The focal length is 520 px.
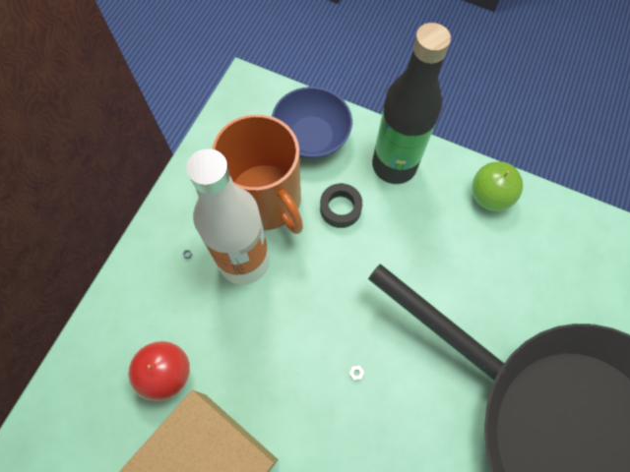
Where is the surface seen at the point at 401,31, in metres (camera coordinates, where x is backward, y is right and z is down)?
(-1.897, 0.320, -0.756)

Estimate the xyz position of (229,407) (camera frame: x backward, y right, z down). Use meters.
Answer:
(-0.559, -0.090, 0.183)

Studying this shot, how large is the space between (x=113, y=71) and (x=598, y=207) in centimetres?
76.6

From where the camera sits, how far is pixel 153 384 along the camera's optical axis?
0.518m

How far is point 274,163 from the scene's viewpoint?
650mm

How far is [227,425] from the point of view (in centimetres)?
48.7

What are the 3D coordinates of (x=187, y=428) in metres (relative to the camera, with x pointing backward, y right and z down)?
(-0.486, -0.117, 0.177)

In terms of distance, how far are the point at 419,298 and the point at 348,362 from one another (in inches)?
4.39

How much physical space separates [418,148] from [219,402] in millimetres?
353

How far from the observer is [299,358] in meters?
0.577

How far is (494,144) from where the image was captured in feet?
5.680

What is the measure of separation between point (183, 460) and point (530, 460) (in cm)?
35.3

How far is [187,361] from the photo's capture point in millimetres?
544

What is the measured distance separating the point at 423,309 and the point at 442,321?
2.3 centimetres

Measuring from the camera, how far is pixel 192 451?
0.479m

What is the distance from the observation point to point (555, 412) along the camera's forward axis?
0.551 meters

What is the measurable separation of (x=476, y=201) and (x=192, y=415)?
40.0cm

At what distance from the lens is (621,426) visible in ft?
1.791
